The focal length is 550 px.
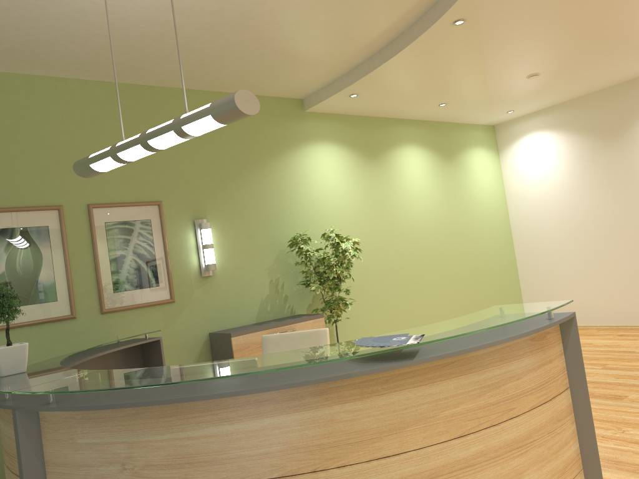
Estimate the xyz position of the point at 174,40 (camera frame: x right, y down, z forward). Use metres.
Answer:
(-1.21, -1.65, 4.60)

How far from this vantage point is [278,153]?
636 cm

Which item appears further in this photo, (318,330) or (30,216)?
(30,216)

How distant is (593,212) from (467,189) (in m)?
1.80

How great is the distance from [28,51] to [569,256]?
7.40 metres

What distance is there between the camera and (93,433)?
7.17ft

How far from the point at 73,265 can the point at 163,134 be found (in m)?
2.46

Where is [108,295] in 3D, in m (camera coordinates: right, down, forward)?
(-1.91, 0.51, 5.01)

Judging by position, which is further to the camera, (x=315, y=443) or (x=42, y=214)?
(x=42, y=214)

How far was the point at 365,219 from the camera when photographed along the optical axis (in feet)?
23.2

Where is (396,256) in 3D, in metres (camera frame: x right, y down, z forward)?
(1.02, 0.22, 7.32)

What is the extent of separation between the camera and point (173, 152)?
18.3ft

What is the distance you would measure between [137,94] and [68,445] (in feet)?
13.0

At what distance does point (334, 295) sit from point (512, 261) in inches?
161

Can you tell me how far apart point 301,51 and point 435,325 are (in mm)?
3531

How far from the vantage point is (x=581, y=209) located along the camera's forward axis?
8076mm

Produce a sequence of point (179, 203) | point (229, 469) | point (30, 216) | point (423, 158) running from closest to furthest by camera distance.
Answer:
point (229, 469), point (30, 216), point (179, 203), point (423, 158)

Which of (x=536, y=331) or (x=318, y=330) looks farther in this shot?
(x=318, y=330)

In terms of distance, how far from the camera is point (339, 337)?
657 centimetres

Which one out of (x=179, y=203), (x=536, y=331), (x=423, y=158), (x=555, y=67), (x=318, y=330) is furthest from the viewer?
(x=423, y=158)

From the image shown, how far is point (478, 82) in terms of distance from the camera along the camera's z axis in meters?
6.50

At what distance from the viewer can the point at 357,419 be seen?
207 cm

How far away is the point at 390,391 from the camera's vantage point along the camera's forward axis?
2.11 metres
